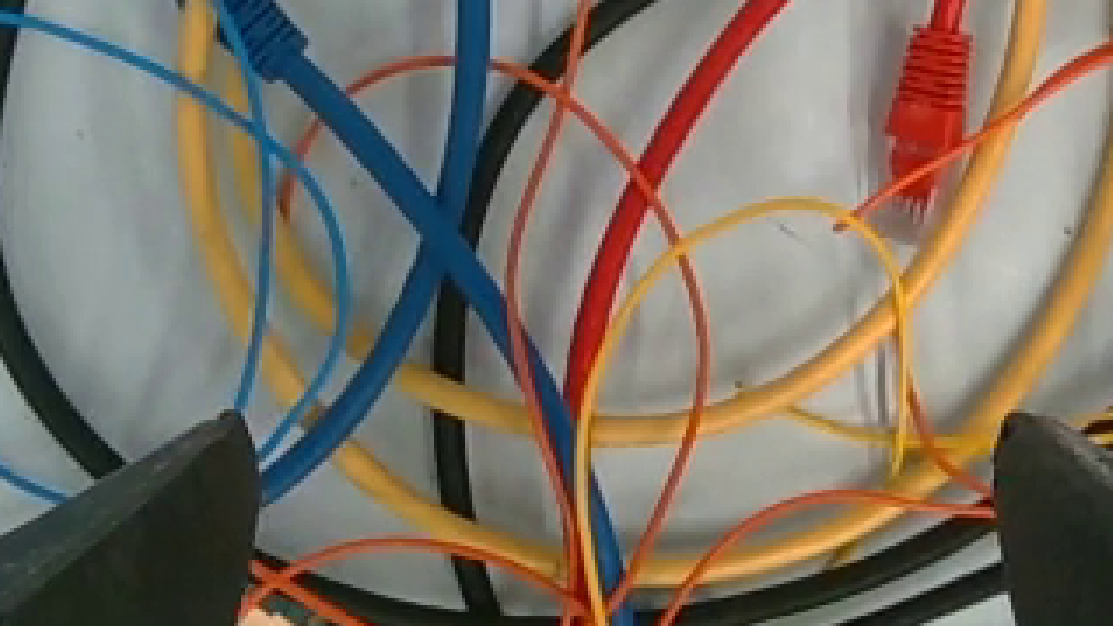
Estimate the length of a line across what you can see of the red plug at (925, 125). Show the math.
True size ~ 3.9 cm
Edges: (915, 223), (936, 24)
Apparent size = sqrt((936 - 915)**2 + (223 - 24)**2) = 200 px
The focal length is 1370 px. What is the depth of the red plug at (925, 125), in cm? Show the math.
Distance = focal length * true size / apparent size = 1370 * 3.9 / 200 = 26.7 cm
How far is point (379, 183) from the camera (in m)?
0.240
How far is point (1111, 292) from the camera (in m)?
0.284
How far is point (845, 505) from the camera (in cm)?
27.6
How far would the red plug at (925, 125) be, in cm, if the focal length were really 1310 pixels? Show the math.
Distance = focal length * true size / apparent size = 1310 * 3.9 / 200 = 25.5 cm
